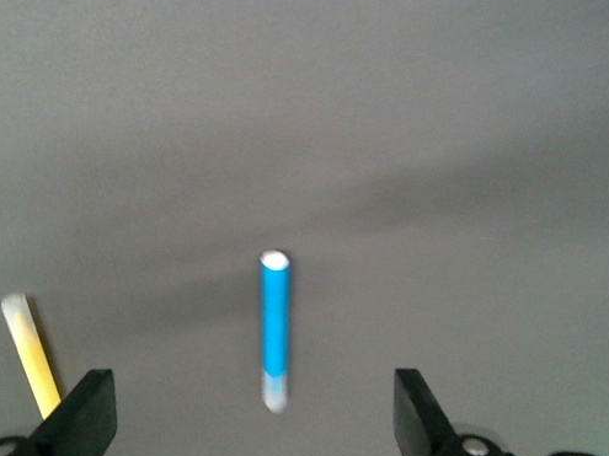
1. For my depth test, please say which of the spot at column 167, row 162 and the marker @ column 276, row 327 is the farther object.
The marker @ column 276, row 327
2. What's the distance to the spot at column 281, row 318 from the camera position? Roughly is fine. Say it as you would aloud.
Thirty-one centimetres
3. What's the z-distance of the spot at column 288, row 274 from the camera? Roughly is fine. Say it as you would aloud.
Thirty centimetres
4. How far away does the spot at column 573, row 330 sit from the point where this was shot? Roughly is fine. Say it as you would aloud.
Thirty-four centimetres
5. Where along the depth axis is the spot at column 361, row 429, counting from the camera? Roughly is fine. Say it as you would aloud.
Thirty-eight centimetres
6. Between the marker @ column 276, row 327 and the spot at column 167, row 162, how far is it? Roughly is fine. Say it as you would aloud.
Thirteen centimetres
